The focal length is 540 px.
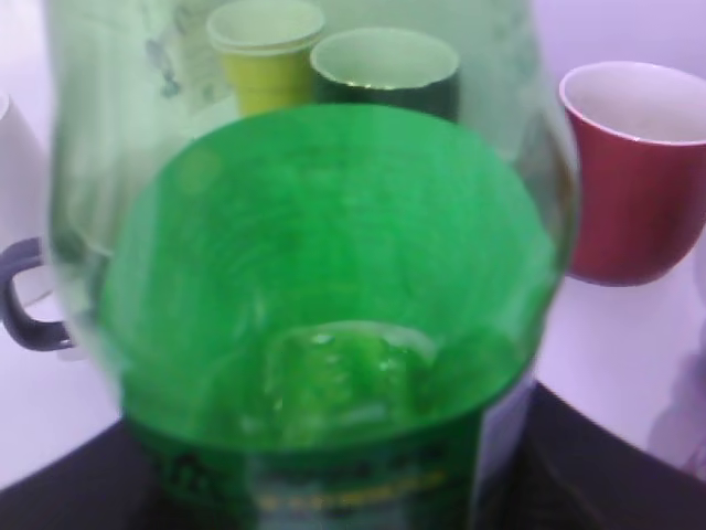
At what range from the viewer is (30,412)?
0.280 meters

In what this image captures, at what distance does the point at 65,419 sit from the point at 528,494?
27.7 centimetres

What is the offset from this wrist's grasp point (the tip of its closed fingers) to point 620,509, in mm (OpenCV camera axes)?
(28, 2, -65)

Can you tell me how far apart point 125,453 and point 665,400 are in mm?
284

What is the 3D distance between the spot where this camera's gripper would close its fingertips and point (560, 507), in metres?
0.068

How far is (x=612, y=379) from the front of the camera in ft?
0.940

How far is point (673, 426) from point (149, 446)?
0.898ft

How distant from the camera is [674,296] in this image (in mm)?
326

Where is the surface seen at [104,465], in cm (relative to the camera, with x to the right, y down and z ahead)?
(-3.1, 2.7, 6.7)

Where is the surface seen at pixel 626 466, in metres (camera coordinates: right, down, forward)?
(0.033, 0.027, 0.067)

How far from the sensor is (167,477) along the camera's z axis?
64 millimetres

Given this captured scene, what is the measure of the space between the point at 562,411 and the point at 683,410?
241 mm

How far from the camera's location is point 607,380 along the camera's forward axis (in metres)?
0.286

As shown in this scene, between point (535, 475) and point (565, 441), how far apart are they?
0.010 m

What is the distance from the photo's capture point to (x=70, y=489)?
0.061 meters

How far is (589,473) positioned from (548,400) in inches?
0.83

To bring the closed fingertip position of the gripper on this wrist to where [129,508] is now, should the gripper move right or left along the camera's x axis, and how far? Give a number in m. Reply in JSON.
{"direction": "left", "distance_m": 0.023}

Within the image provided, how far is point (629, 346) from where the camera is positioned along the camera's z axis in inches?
11.88

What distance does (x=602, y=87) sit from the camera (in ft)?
1.040

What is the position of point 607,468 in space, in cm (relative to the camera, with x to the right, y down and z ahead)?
(3.0, 2.7, 6.6)

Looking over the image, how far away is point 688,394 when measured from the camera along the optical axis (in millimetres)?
279
